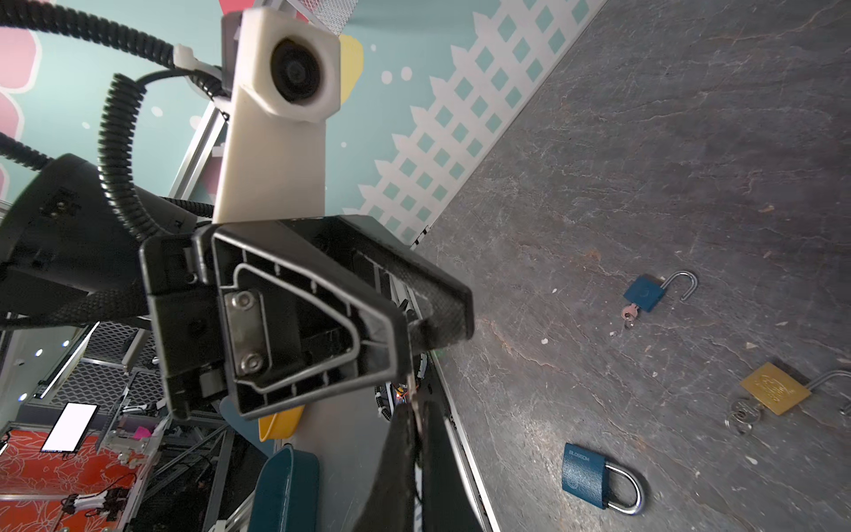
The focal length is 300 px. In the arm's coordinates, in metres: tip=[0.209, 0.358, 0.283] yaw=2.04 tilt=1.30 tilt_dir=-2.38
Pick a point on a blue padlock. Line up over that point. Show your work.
Blue padlock: at (583, 464)
Going straight down, the gripper lands at: (662, 483)
Gap right in the picture ≈ -0.051 m
Gap up in the picture ≈ 0.016 m
Picture right, in the arm's axes = (cos(yaw), sin(yaw)) = (cos(2.04), sin(2.04)) = (-0.452, 0.892)
Picture up, in the arm's axes = (-sin(yaw), cos(yaw)) = (-0.892, -0.452)
Move = gap right * picture right + gap up * picture up = -0.051 * (-0.452, 0.892) + 0.016 * (-0.892, -0.452) = (0.009, -0.053) m
Goal = tip + move = (0.209, 0.358) + (0.009, -0.053) = (0.218, 0.305) m
Length of the move = sqrt(0.009^2 + (-0.053)^2) = 0.054 m
Already lined up (within 0.02 m)? 0.054 >= 0.02, so no
